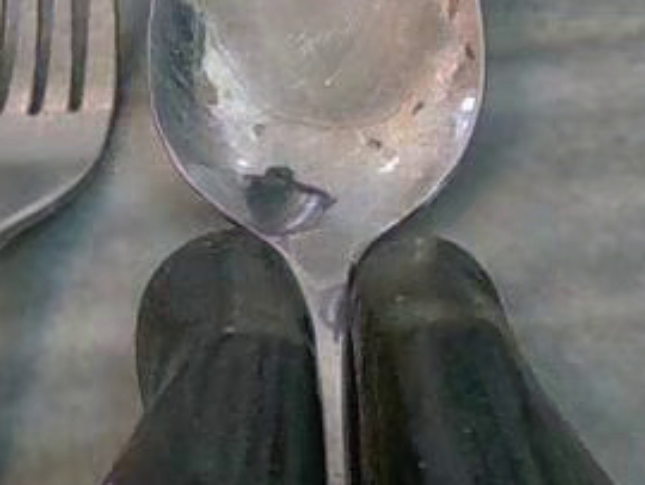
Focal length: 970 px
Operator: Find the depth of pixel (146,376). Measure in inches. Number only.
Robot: 3.4
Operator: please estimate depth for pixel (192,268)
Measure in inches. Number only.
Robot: 3.5
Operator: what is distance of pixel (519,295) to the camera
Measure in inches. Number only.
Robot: 4.2
